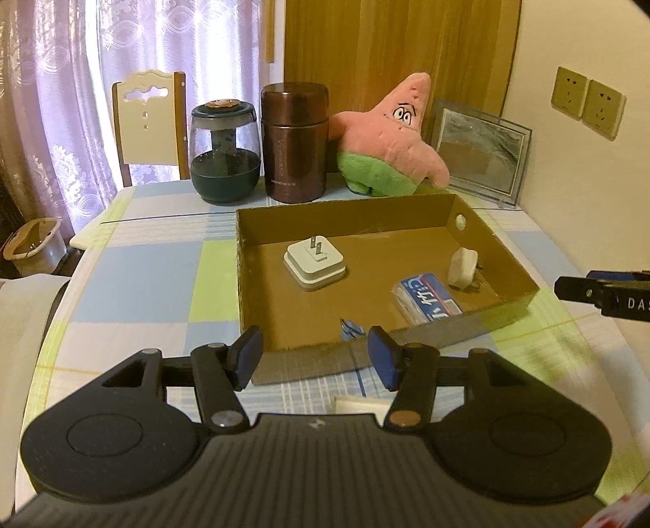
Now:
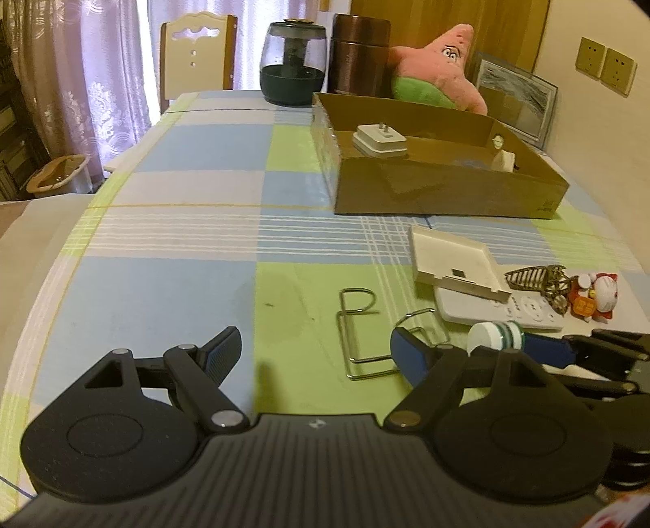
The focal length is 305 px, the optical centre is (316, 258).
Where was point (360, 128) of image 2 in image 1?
[289, 250]
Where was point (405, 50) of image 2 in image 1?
[349, 116]
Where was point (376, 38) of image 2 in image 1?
[311, 115]
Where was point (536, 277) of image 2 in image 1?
hidden
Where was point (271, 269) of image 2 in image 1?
hidden
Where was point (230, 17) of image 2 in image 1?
[176, 74]
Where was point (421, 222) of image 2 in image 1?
[350, 380]
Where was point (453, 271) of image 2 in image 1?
hidden
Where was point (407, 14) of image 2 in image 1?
[351, 70]
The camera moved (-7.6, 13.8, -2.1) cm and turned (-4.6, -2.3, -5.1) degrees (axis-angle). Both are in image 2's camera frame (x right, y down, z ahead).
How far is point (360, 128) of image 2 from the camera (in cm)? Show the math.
Match in image 1: (289, 250)
Lens distortion: too large to triangulate
Depth by eye ≈ 38.9 cm
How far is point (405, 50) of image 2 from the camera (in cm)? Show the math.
Match in image 1: (349, 116)
Lens distortion: too large to triangulate
Depth by eye ≈ 48.5 cm
